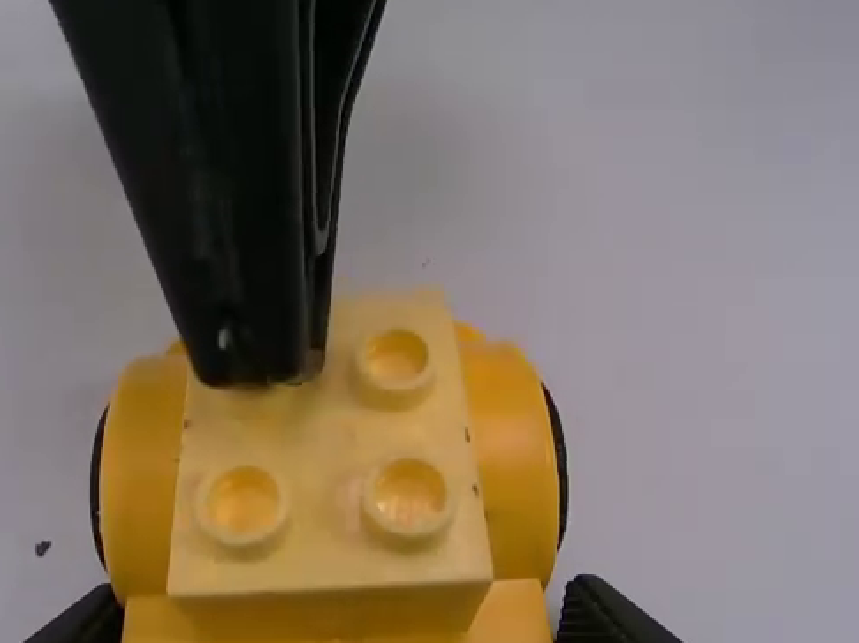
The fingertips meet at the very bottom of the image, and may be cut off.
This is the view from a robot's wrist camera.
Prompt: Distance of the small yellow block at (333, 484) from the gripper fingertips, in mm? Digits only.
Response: 33

